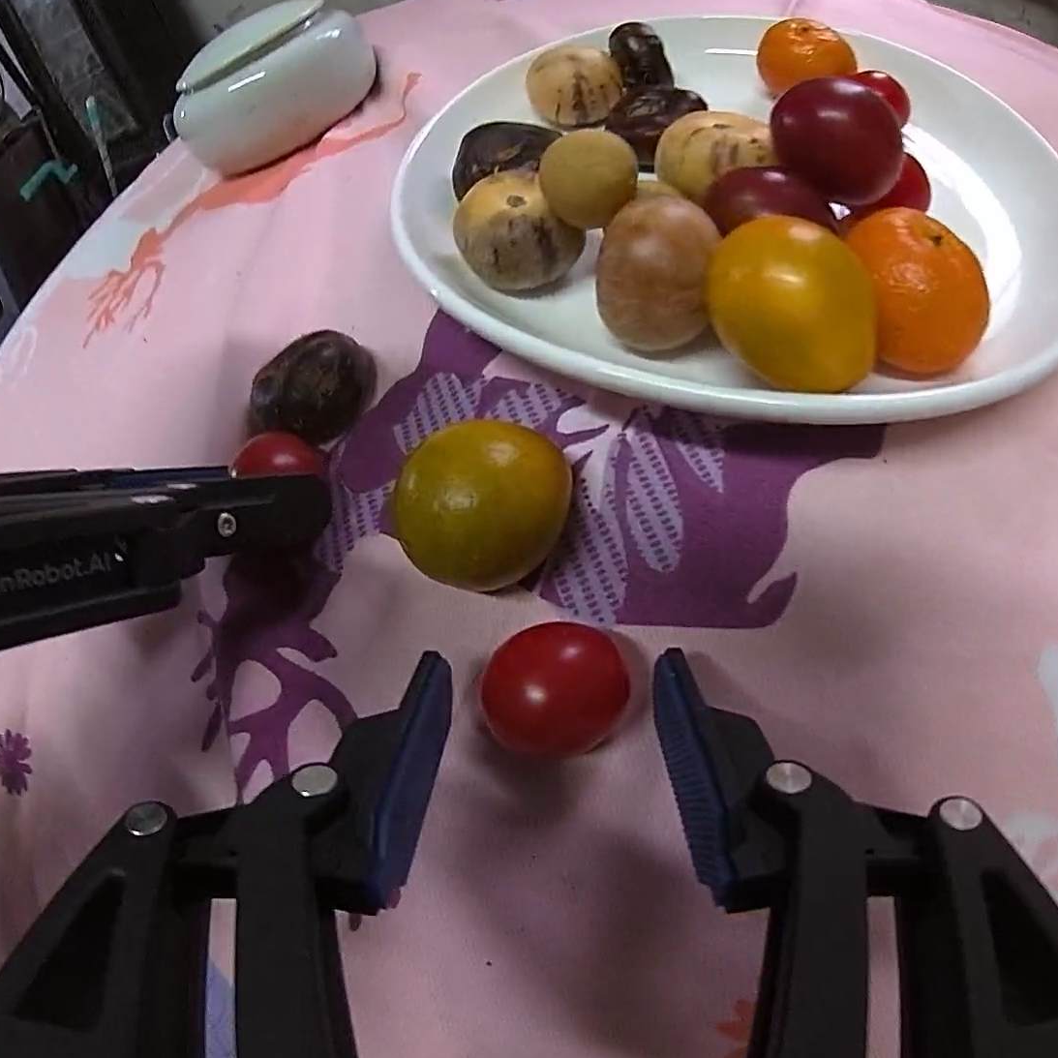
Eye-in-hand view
Which side of the orange seen at [929, 284] is the smooth red tomato seen at [559, 685] on in the image, left or right?
Left
which way does the smooth red tomato seen at [559, 685] need to move to get to the white plate seen at [1005, 192]? left or right?
Right
Is the smooth red tomato seen at [559, 685] narrow enough for a parallel gripper with a 5 centimeters stroke? Write 1 for yes and 0 for no.
1
